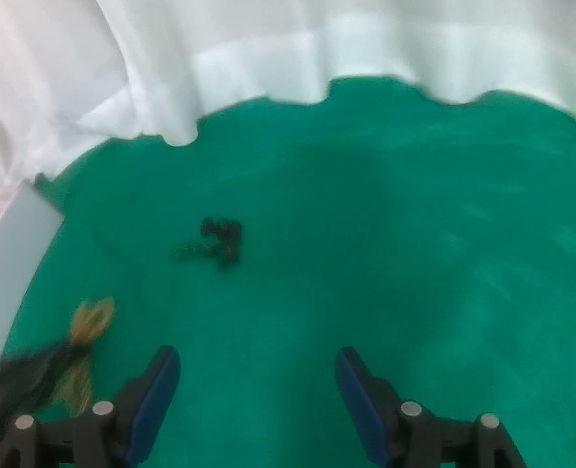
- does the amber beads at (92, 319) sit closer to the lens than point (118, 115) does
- yes
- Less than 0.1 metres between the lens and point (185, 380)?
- no
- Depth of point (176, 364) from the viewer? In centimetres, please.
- 10 centimetres
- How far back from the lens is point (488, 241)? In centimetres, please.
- 17 centimetres
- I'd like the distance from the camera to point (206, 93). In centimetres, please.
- 35 centimetres
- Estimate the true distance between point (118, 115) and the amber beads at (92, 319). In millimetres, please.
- 344 millimetres
